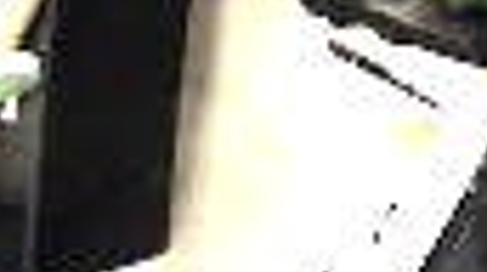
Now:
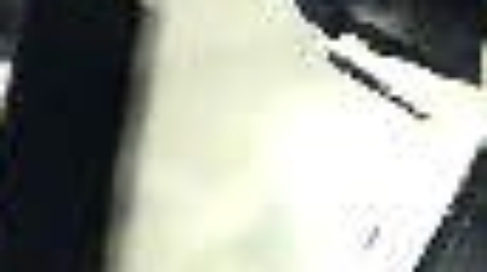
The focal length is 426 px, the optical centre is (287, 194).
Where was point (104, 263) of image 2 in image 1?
[177, 160]
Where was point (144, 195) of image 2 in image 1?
[217, 85]
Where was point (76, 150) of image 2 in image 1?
[145, 19]
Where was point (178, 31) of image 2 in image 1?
out of view
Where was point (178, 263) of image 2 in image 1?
[274, 149]
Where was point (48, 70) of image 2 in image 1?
out of view
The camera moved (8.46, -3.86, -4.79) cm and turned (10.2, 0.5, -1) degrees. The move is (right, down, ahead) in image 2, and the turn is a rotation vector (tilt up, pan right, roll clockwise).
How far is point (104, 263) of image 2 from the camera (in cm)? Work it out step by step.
Match in image 1: (177, 160)
Lens distortion: too large to triangulate
Estimated depth ~ 40.9 cm
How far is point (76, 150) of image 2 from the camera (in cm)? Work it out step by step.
Match in image 1: (145, 19)
Lens distortion: too large to triangulate
Estimated depth ~ 36.2 cm
